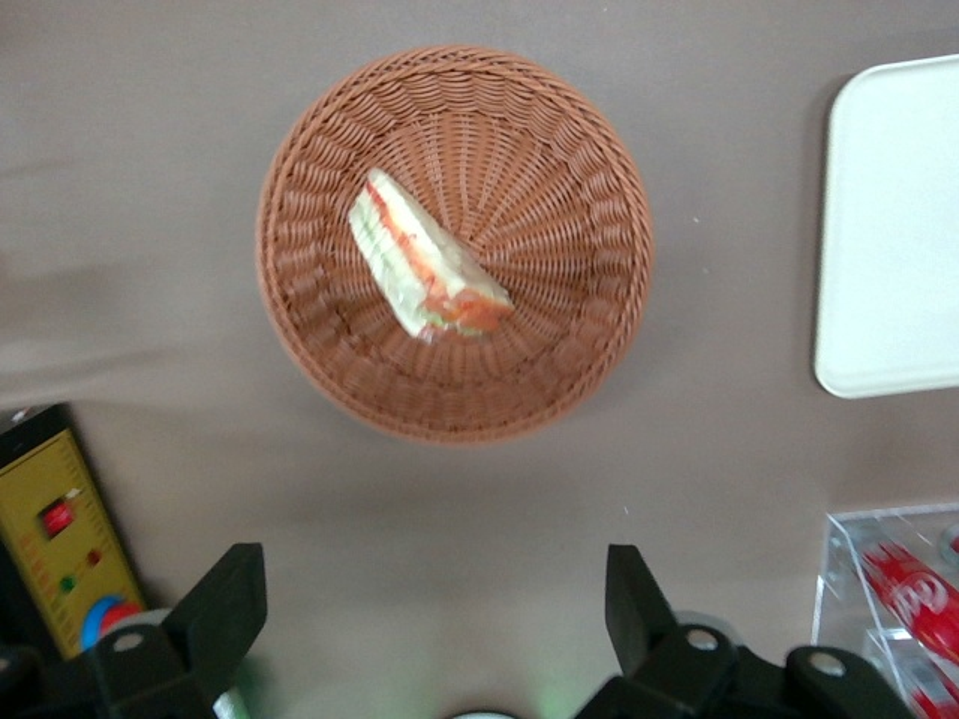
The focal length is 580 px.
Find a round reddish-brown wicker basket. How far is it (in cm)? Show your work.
Position in the image: (300, 315)
Endpoints: (256, 244), (652, 244)
Span in the image = 652 - 256 = 396 px
Real span ≈ 28.9 cm
Distance = focal length * real span / span in the image = 580 * 28.9 / 396 = 42.3 cm
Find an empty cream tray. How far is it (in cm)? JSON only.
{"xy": [899, 225], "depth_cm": 47.0}
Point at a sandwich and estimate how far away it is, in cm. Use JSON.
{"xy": [427, 277], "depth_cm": 36.8}
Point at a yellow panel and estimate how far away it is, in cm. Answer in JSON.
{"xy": [62, 539], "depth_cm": 49.6}
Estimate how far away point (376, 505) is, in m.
0.561
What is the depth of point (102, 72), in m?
0.439
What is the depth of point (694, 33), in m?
0.428
